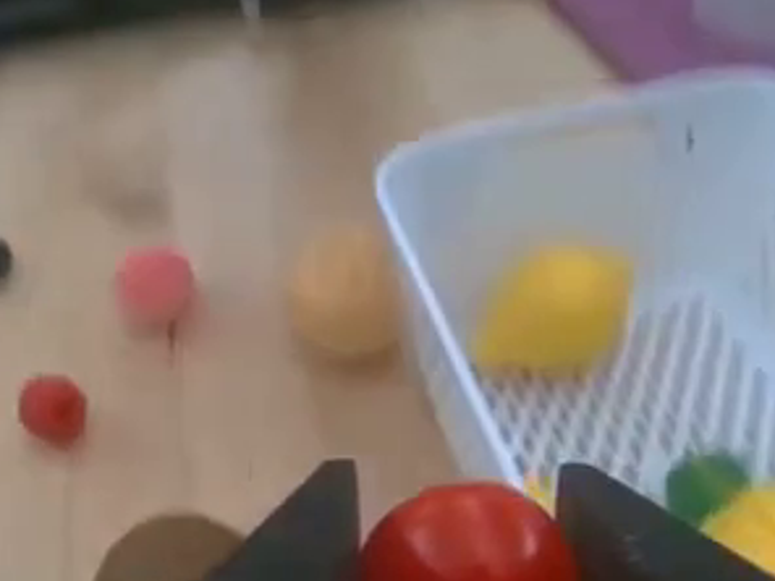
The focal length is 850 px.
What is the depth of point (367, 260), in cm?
32.7
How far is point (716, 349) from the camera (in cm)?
31.9
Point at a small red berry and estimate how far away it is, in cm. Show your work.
Location: (53, 399)
Edge pixels: (52, 375), (52, 443)
Size in pixels = 443 - 375 = 68 px
Actual size: about 2.5 cm
Depth = focal length * actual size / size in pixels = 850 * 2.5 / 68 = 31.2 cm
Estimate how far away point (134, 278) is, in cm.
34.2
